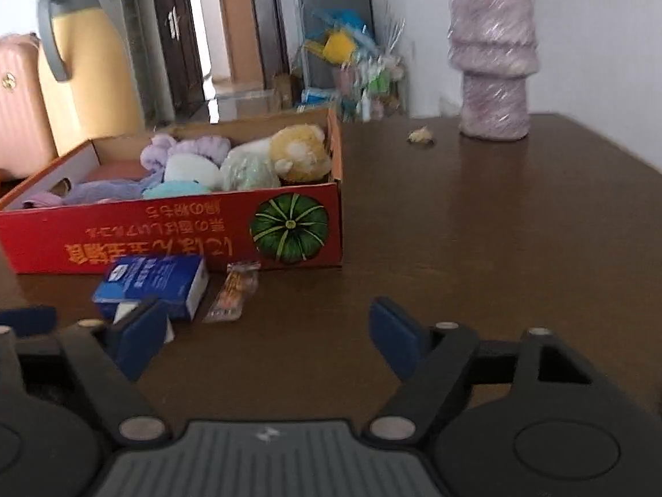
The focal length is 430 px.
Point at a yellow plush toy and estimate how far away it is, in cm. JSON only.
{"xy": [298, 154], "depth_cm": 40.8}
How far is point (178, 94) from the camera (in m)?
4.25
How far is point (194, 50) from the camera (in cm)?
453.8
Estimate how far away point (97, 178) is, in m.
0.51
